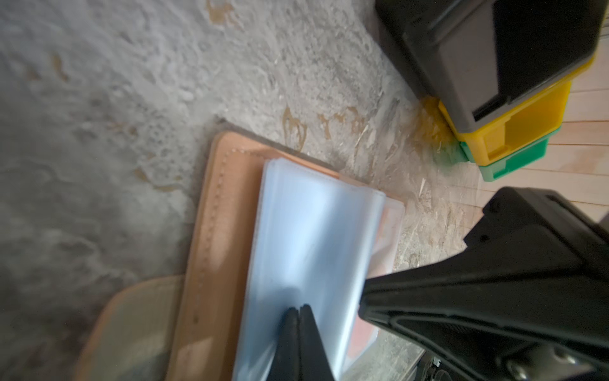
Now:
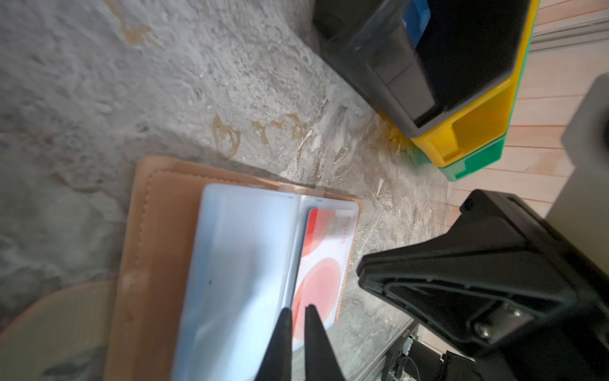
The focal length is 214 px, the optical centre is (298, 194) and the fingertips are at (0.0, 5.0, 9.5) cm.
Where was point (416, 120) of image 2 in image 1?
[475, 113]
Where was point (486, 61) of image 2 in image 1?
[558, 46]
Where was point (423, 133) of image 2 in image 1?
[478, 128]
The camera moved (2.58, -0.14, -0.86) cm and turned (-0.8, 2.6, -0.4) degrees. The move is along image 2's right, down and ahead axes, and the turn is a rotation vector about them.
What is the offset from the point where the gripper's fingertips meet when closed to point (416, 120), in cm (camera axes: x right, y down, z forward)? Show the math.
Same point in image 1: (475, 113)
Lens distortion: small
Without the rotation = (475, 113) rotated by (0.8, -2.6, 0.4) degrees = (461, 114)
Shift in x = 461 - 416 = 45 px
Pixels from centre = 461 - 298 = 163 px
Depth = (focal length * move right - pixels from centre * move ahead) / shift = (214 * 2.58 - 163 * (-0.86)) / 45 = (552.12 - (-140.18)) / 45 = 692.3 / 45 = 15.4 cm
Right of the camera: about 8.6 cm
Down from the camera: about -5.0 cm
Offset = (right, down, depth) - fingertips = (8.6, -5.0, 15.4) - (0.0, 5.0, 9.5) = (8.6, -10.0, 5.9) cm
Would the fingertips close on that exact spot? no
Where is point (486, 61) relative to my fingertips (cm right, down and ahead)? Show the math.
Same point in image 1: (558, 46)
Lens distortion: small
Without the rotation = (558, 46) rotated by (0.8, -2.6, 0.4) degrees = (538, 51)
Shift in x = 538 - 486 = 52 px
Pixels from centre = 538 - 298 = 240 px
Depth = (focal length * move right - pixels from centre * move ahead) / shift = (214 * 2.58 - 240 * (-0.86)) / 52 = (552.12 - (-206.4)) / 52 = 758.52 / 52 = 14.6 cm
Right of the camera: about 12.9 cm
Down from the camera: about -8.6 cm
Offset = (right, down, depth) - fingertips = (12.9, -8.6, 14.6) - (0.0, 5.0, 9.5) = (12.9, -13.6, 5.1) cm
Would the fingertips close on that exact spot? no
